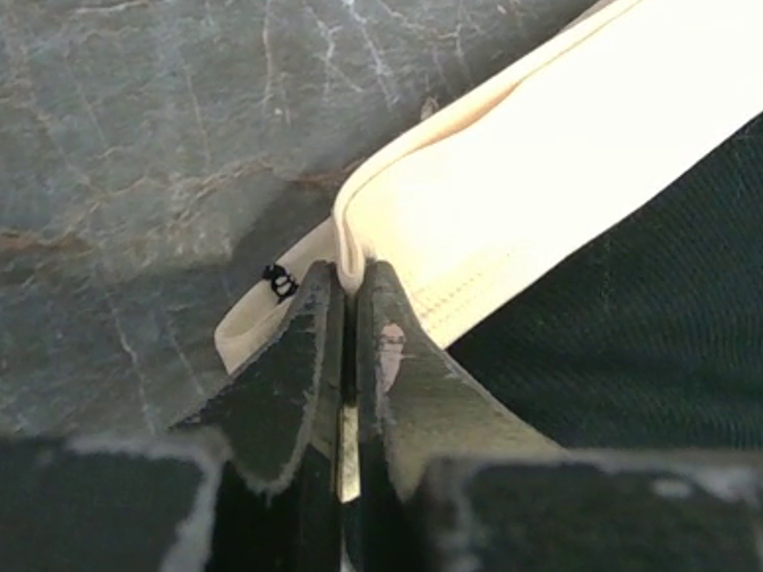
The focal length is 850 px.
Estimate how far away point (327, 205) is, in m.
0.15
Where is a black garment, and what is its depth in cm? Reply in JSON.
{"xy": [701, 337], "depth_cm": 19.2}
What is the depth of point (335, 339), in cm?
10.9
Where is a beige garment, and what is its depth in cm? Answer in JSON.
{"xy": [531, 164], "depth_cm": 15.9}
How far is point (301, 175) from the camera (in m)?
0.15
